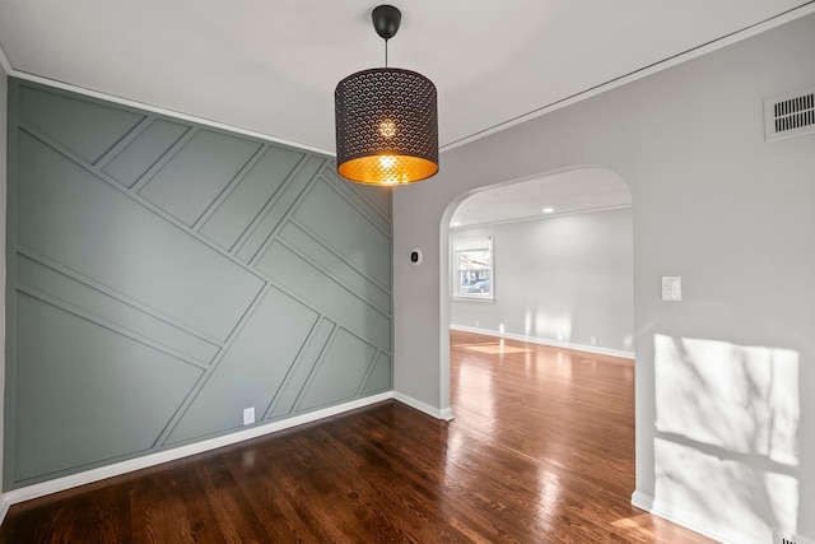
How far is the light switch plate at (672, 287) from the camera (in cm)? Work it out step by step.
Edge pixels: (671, 275), (671, 301)
Actual size: about 14.2 cm
Size in the image = 301 - 275 = 26 px
Focal length: about 360 px
Depth = focal length * actual size / size in the image = 360 * 14.2 / 26 = 196.6 cm
